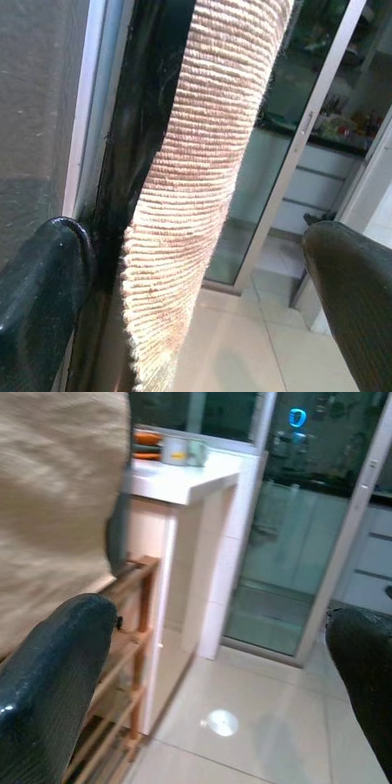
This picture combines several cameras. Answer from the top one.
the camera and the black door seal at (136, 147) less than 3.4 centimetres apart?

no

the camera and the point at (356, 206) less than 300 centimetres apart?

yes

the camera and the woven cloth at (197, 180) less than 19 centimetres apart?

yes

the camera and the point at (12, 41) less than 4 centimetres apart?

no

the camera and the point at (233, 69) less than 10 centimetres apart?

yes

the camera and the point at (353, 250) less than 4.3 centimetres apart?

no

